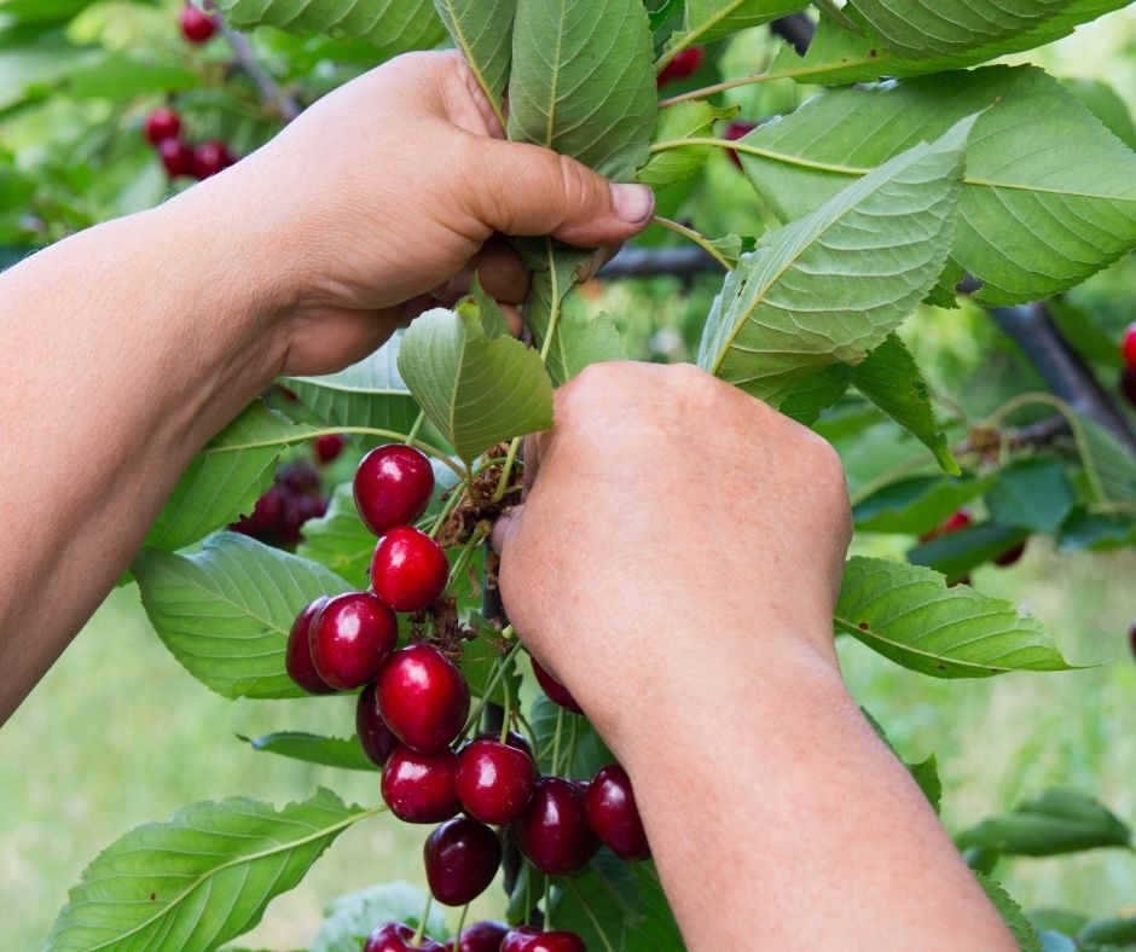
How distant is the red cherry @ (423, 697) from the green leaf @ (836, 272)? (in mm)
approx 148 mm
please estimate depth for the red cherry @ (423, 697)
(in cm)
It's about 50.9 cm away.
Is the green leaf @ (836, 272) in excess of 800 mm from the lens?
No
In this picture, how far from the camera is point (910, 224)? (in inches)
Point (910, 224) sits about 18.5 in away.
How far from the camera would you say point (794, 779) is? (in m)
0.440 m, roughly.
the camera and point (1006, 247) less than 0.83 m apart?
Yes
